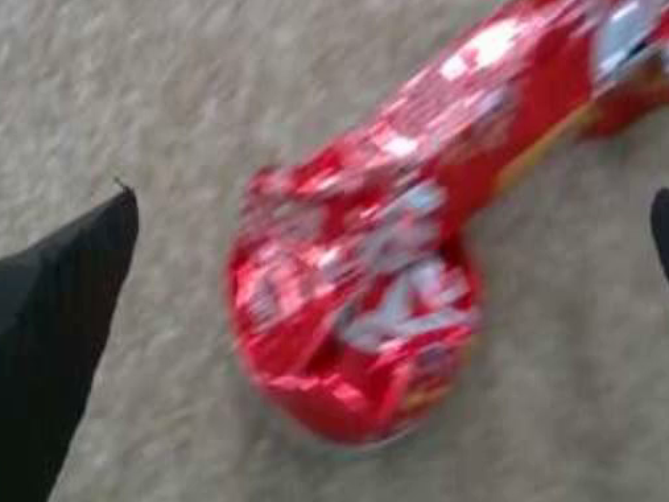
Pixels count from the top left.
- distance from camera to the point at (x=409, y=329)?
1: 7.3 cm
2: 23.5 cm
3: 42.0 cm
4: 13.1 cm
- 4
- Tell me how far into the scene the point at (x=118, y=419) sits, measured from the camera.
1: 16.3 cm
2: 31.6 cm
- 1
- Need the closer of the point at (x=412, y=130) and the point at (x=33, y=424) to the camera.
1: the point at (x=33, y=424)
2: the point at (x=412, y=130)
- 1
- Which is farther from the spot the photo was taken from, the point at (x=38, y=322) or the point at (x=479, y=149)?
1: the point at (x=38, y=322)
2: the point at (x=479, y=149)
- 2
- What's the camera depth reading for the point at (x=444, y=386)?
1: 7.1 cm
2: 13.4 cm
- 2
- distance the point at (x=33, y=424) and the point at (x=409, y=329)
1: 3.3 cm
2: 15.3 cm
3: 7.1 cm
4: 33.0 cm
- 3
